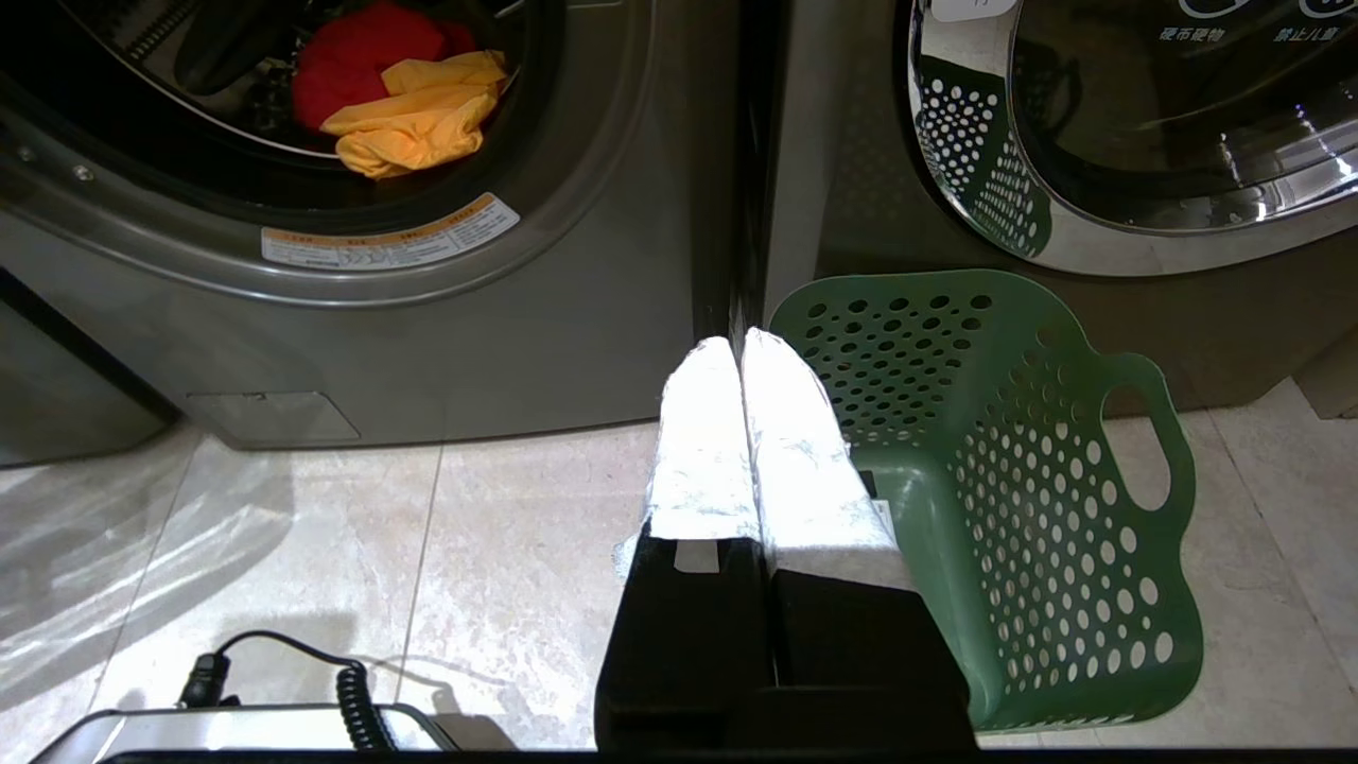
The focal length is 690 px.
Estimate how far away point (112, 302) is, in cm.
64.0
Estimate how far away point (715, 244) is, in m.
0.664
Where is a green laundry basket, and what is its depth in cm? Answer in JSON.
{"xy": [969, 380], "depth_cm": 72.8}
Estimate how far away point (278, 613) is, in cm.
78.3
